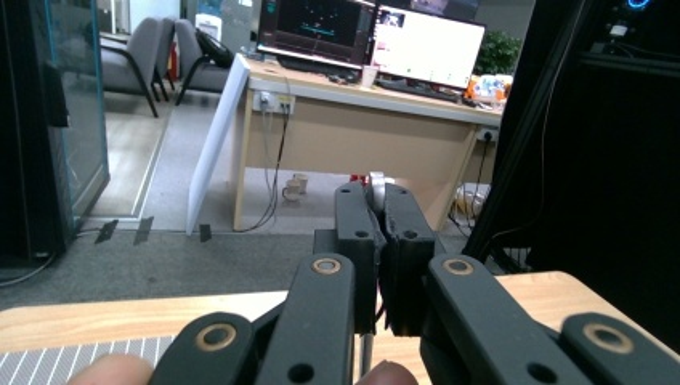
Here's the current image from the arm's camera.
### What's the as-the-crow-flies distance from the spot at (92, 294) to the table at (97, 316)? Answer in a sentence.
The distance of the spot at (92, 294) from the table at (97, 316) is about 1029 mm.

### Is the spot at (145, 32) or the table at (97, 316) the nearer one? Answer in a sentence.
Of the spot at (145, 32) and the table at (97, 316), the camera is closer to the table at (97, 316).

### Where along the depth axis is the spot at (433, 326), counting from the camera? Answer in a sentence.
Judging by eye, the spot at (433, 326) is 76 mm from the camera.

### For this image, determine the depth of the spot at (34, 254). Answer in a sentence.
Looking through the camera, the spot at (34, 254) is about 1194 mm away.

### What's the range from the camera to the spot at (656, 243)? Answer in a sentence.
The camera sees the spot at (656, 243) at a depth of 1091 mm.

